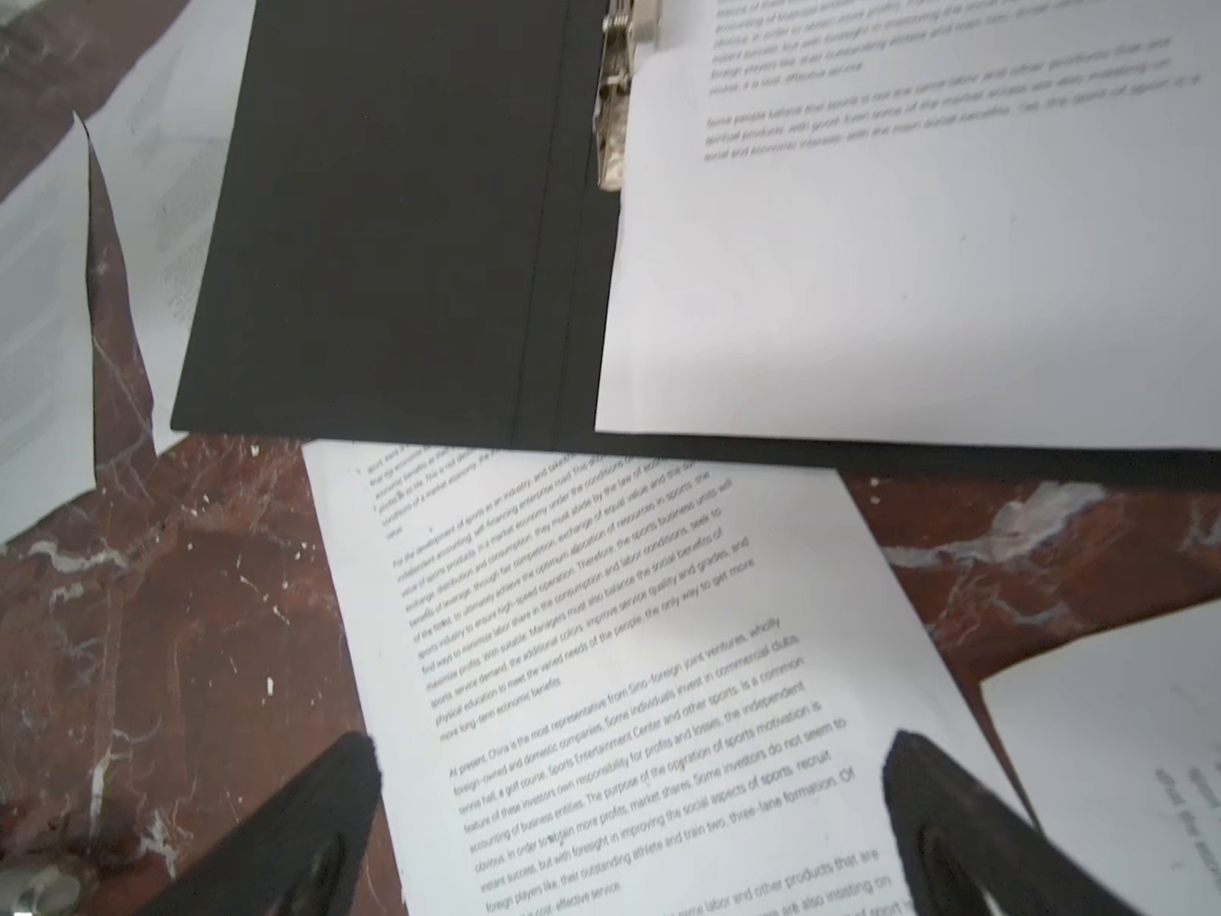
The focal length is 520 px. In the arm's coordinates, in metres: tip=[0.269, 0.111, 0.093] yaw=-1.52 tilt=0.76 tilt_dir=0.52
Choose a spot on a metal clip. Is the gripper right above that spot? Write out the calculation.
Metal clip: pixel (611, 106)
Where the gripper would land: (720, 672)
Error right in the image ≈ -0.035 m
Error up in the image ≈ 0.210 m
Image right, in the arm's axes = (cos(yaw), sin(yaw)) = (cos(-1.52), sin(-1.52)) = (0.051, -0.999)
Image up, in the arm's axes = (-sin(yaw), cos(yaw)) = (0.999, 0.051)
Move = error right × image right + error up × image up = -0.035 × (0.051, -0.999) + 0.210 × (0.999, 0.051) = (0.208, 0.046) m
Target = tip + move = (0.269, 0.111) + (0.208, 0.046) = (0.477, 0.157) m
Length of the move = √(0.208² + 0.046²) = 0.213 m
Lined up (within 0.02 m)? 0.213 ≥ 0.02, so no
